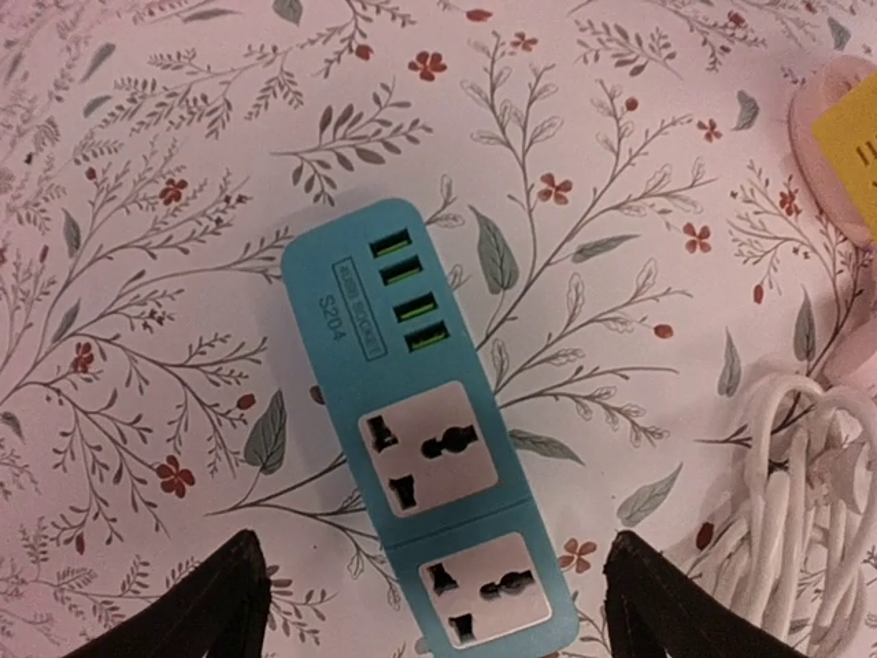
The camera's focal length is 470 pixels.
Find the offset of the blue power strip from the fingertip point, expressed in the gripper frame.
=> The TCP reaches the blue power strip after a tool-frame translation of 0.5 cm to the left, 0.2 cm up and 4.8 cm forward.
